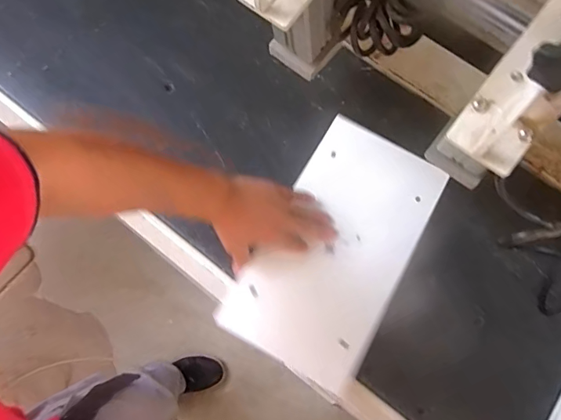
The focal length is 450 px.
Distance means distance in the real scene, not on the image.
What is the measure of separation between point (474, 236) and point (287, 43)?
38.0cm

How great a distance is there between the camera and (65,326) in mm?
1408

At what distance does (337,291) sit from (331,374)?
10.4 cm

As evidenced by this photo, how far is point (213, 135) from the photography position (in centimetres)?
67.4

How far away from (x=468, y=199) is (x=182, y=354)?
1.021 meters

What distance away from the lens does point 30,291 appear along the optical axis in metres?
1.427

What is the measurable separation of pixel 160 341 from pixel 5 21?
0.971m

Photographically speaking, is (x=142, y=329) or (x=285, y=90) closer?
(x=285, y=90)

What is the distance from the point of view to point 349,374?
56.5 centimetres

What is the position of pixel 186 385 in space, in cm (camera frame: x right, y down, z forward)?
(-27.5, 51.6, 132.6)

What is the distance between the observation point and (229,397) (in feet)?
4.428

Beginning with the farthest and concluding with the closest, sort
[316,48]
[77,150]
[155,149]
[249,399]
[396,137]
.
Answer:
1. [249,399]
2. [396,137]
3. [316,48]
4. [155,149]
5. [77,150]

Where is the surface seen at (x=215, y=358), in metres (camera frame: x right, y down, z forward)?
(-0.195, 0.448, 1.363)

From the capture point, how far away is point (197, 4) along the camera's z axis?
733 millimetres

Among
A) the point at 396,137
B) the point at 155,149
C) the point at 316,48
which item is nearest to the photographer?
the point at 155,149

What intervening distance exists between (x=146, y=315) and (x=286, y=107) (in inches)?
37.86

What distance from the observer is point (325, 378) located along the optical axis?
1.847 ft

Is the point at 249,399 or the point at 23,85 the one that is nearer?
the point at 23,85

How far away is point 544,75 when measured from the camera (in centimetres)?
31.1

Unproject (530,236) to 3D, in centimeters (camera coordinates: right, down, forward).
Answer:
(23.5, 2.5, 42.6)

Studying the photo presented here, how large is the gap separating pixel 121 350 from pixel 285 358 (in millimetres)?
983

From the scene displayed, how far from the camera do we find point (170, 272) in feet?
4.613
